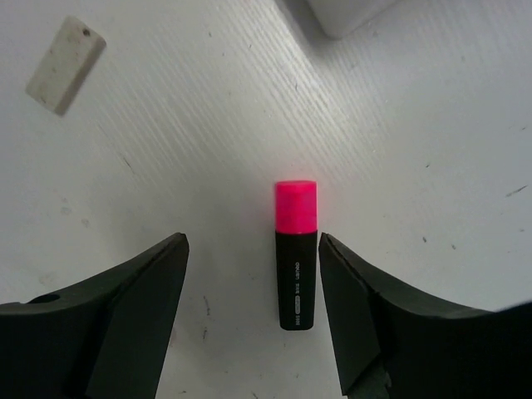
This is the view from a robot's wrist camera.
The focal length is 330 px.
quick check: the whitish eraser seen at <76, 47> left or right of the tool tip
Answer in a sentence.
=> Compared with the jaws, the whitish eraser seen at <76, 47> is off to the left.
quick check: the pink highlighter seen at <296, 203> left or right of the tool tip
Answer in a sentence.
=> Compared with the jaws, the pink highlighter seen at <296, 203> is off to the right.
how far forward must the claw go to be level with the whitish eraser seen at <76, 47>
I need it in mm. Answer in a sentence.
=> Measured along the approach axis, the fingertips are short of the whitish eraser seen at <76, 47> by 108 millimeters.
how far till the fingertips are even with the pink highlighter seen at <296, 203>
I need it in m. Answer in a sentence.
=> The forward distance from the fingertips along the tool axis to the pink highlighter seen at <296, 203> is 0.049 meters.
